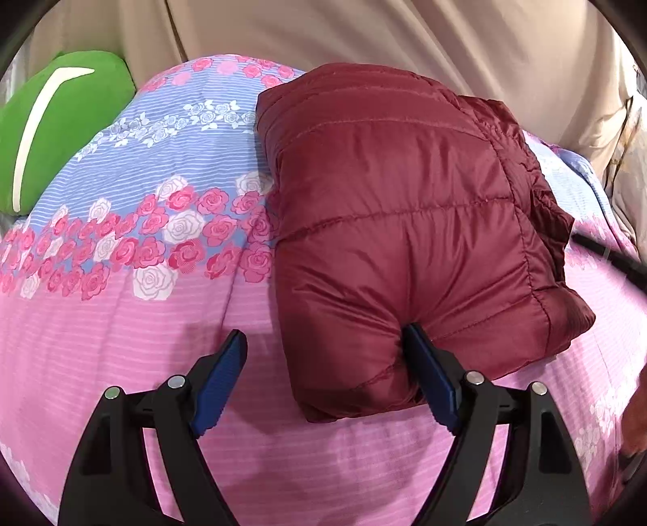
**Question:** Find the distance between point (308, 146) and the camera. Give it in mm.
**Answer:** 125 millimeters, roughly.

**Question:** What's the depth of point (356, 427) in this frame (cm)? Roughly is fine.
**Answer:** 10 centimeters, roughly.

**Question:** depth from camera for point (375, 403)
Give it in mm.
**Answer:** 86 millimeters from the camera.

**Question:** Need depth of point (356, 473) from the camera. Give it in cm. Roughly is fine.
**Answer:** Point (356, 473) sits about 9 centimeters away.

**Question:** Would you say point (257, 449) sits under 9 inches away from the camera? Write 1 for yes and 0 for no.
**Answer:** 1

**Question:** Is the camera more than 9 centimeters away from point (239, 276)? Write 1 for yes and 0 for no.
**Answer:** 1

